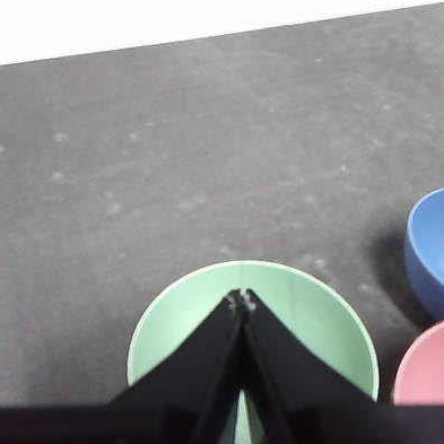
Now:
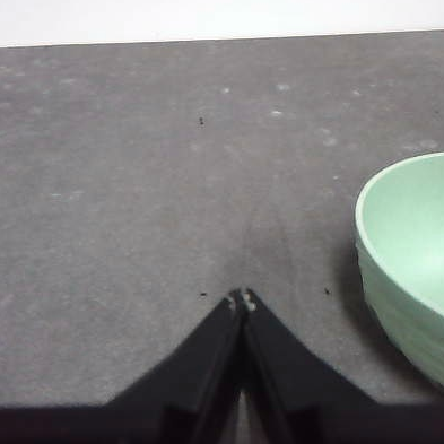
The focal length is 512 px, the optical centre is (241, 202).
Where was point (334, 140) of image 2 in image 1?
[118, 206]
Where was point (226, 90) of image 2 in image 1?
[0, 150]
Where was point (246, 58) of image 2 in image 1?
[17, 95]
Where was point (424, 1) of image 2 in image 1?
[187, 12]
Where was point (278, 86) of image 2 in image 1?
[55, 136]
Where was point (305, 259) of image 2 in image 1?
[102, 364]
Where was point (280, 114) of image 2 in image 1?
[62, 177]
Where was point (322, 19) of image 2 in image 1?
[91, 37]
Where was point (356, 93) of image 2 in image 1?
[133, 136]
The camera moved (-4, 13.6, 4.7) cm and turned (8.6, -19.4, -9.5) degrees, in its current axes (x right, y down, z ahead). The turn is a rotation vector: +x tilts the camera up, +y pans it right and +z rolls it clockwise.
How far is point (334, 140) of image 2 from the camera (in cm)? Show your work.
Match in image 1: (118, 206)
Lens distortion: small
Without the rotation = (118, 206) rotated by (-8.6, 19.4, 9.5) degrees = (288, 277)
Parallax in y = 277 - 140 = 137 px
Pixels from centre = 277 - 202 = 75 px
Depth = (focal length · move down - pixels from centre · move ahead) / parallax = (512 · 13.6 - 75 · 4.7) / 137 = (6963.2 - 352.5) / 137 = 6610.7 / 137 = 48.3 cm
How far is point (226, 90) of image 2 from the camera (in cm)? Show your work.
Match in image 1: (0, 150)
Lens distortion: small
Without the rotation = (0, 150) rotated by (-8.6, 19.4, 9.5) degrees = (194, 207)
Parallax in y = 207 - 90 = 117 px
Pixels from centre = 207 - 202 = 5 px
Depth = (focal length · move down - pixels from centre · move ahead) / parallax = (512 · 13.6 - 5 · 4.7) / 117 = (6963.2 - 23.5) / 117 = 6939.7 / 117 = 59.3 cm
